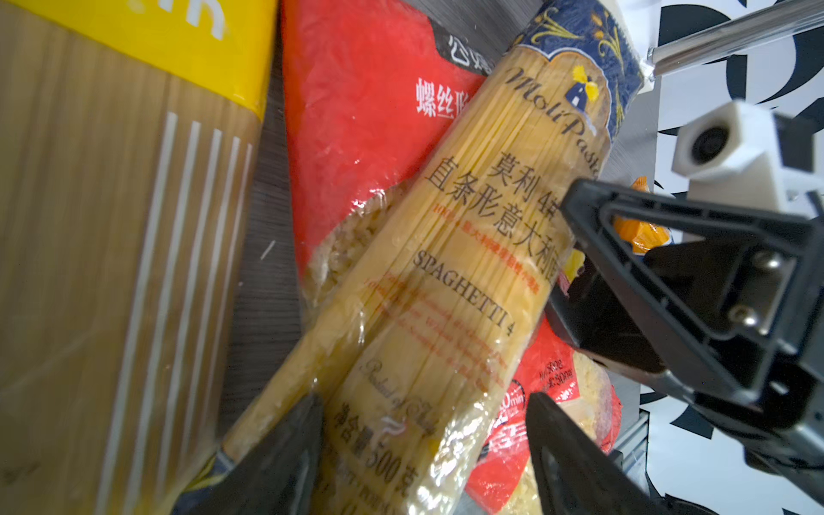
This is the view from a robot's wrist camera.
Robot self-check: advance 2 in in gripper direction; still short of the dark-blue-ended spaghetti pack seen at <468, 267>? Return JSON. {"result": false}
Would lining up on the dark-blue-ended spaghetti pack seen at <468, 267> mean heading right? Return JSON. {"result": true}
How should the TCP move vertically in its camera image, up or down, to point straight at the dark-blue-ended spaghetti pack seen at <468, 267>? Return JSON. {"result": "up"}
